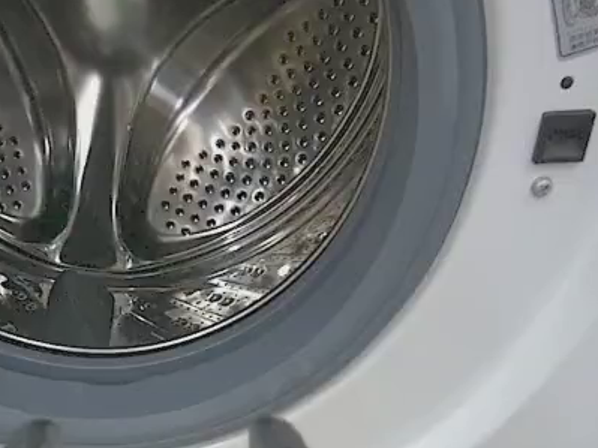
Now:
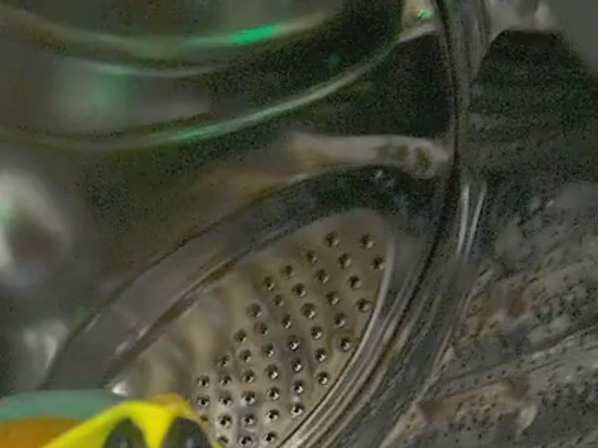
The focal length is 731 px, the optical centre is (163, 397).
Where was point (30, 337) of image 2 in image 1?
[126, 82]
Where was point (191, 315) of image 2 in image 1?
[238, 64]
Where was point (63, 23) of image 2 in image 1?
out of view
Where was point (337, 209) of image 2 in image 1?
out of view
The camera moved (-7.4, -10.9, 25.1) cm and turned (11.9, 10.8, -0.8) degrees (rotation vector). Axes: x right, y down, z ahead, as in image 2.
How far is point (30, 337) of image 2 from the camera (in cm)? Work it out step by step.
Match in image 1: (126, 82)
Lens distortion: small
With the camera's turn undone = (126, 82) rotated by (-11.9, -10.8, 0.8) degrees = (-5, 243)
Shift in y = 243 - 337 = -94 px
Pixels from centre = 243 - 397 = -154 px
Depth = (focal length * move down - pixels from centre * move ahead) / shift = (731 * (-10.9) - (-154) * 25.1) / (-94) = (-7967.9 - (-3865.4)) / (-94) = -4102.5 / (-94) = 43.6 cm
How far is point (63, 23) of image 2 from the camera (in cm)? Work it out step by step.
Match in image 1: out of view, so can't triangulate
Depth by eye: about 36.4 cm
